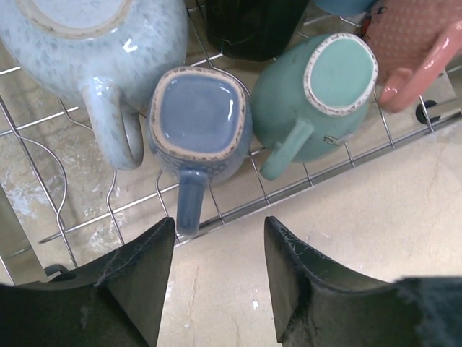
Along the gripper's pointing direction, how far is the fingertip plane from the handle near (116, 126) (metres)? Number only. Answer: 0.036
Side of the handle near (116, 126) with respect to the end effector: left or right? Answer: left
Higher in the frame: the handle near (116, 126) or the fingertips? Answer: the handle near (116, 126)
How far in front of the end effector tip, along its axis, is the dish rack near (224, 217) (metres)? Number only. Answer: 0.065
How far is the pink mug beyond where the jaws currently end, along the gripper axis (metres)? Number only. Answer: 0.094
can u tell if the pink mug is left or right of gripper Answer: right
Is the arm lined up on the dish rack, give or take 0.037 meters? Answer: no
